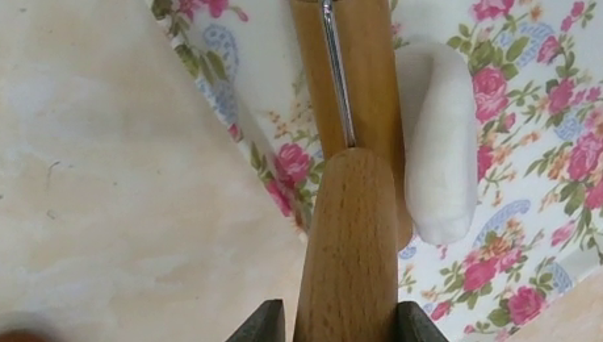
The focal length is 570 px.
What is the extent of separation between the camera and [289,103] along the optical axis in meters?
0.210

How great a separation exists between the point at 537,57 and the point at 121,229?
188 millimetres

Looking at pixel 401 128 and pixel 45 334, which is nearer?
pixel 401 128

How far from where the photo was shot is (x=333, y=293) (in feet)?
0.415

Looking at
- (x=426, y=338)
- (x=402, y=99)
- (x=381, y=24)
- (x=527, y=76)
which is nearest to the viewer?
(x=426, y=338)

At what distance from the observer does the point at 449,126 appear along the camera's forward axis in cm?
18.8

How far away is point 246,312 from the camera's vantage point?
10.03 inches

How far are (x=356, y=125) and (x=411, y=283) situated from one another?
0.454ft

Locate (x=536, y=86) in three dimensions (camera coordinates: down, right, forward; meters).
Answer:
(-0.039, 0.109, 0.258)

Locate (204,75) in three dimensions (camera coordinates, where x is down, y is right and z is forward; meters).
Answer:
(-0.028, -0.028, 0.177)

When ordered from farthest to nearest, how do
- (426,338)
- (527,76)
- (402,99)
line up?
(527,76), (402,99), (426,338)

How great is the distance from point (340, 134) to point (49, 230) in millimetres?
103

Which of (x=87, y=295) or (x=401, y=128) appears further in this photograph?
(x=87, y=295)

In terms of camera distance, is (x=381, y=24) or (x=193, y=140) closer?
(x=381, y=24)

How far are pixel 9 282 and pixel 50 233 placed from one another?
23 mm

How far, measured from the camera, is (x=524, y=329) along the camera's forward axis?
378 millimetres

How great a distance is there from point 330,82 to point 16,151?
9.8cm

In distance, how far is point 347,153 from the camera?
17.5 cm

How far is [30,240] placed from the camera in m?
0.196

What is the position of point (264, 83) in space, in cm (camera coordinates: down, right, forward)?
(-2.9, -1.2, 20.2)

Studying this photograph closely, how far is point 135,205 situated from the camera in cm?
20.6

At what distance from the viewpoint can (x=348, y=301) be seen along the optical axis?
124mm
